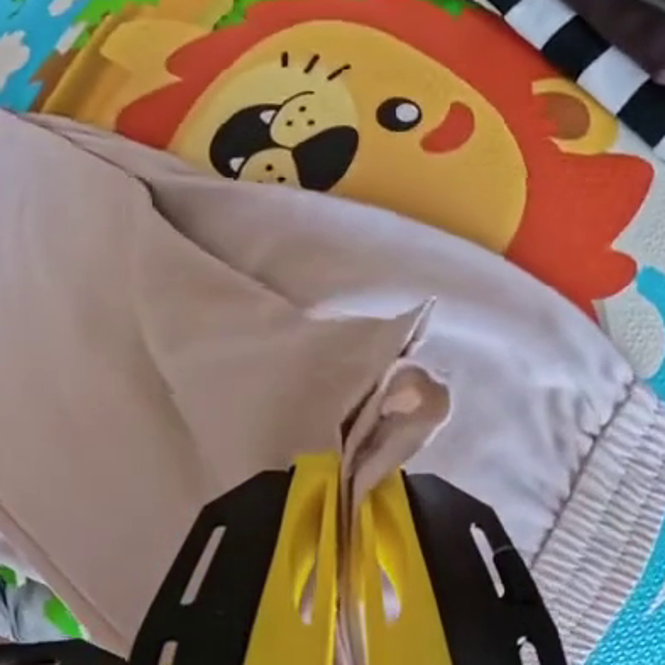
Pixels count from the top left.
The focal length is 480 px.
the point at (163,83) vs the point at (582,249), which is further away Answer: The point at (163,83).
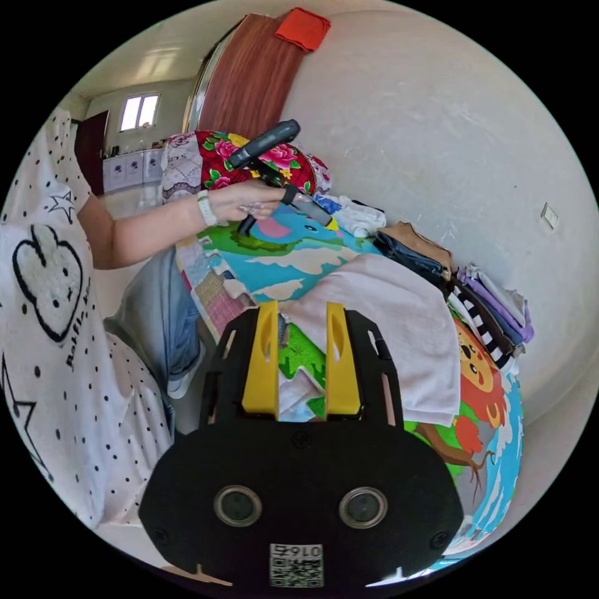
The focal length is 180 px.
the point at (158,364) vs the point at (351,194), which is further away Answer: The point at (351,194).
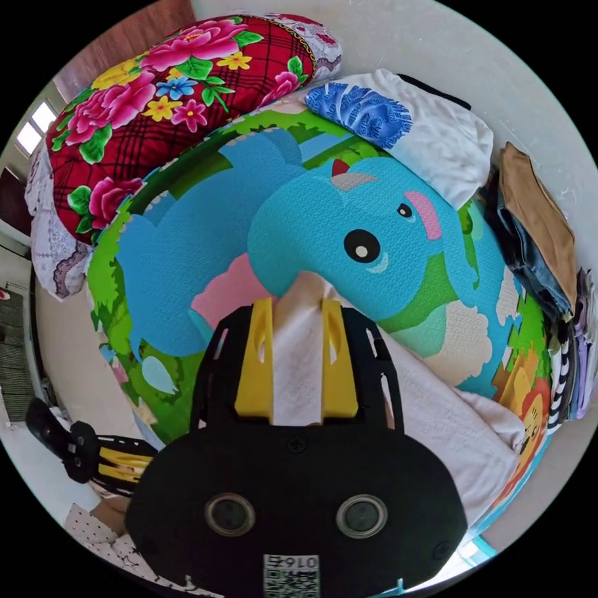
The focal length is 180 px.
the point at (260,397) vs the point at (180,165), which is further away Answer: The point at (180,165).
